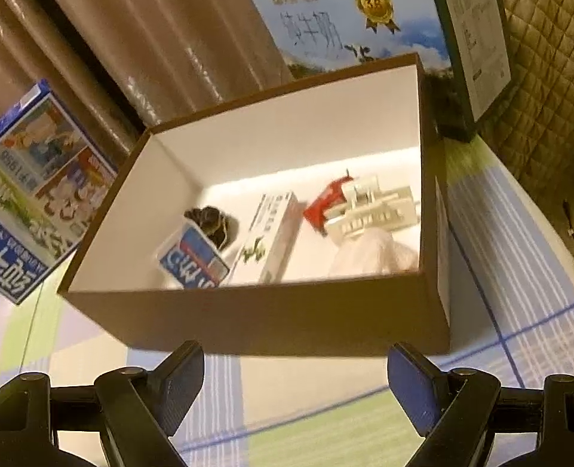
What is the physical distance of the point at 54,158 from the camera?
58.1 centimetres

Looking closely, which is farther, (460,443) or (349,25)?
(349,25)

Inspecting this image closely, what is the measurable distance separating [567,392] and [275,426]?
1.021 ft

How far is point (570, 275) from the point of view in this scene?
0.312 metres

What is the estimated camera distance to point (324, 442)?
32.2cm

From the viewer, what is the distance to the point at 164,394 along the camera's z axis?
0.326 feet

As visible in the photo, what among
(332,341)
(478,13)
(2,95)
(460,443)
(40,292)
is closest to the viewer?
(460,443)

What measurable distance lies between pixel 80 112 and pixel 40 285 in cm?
102.8

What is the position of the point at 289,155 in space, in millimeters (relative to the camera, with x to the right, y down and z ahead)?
(3, -93, 527)

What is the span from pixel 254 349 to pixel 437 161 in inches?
9.07

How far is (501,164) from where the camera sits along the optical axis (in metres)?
0.415

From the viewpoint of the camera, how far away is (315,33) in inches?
19.39

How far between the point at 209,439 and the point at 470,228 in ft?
0.999

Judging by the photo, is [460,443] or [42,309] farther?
[42,309]

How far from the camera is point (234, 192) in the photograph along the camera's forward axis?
572 mm

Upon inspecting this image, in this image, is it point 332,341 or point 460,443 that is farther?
point 332,341

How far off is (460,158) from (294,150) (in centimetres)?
19.1

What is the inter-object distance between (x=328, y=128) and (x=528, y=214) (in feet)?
0.761

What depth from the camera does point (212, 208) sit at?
0.517 meters

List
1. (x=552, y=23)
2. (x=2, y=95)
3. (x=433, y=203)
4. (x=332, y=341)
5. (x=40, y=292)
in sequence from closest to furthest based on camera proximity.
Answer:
(x=433, y=203) < (x=332, y=341) < (x=552, y=23) < (x=40, y=292) < (x=2, y=95)

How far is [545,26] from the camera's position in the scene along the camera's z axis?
52.2 cm

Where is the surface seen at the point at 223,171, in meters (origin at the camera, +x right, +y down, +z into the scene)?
(-0.082, -0.081, 0.575)

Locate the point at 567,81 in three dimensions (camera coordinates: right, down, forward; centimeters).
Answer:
(44.5, -24.7, 58.3)
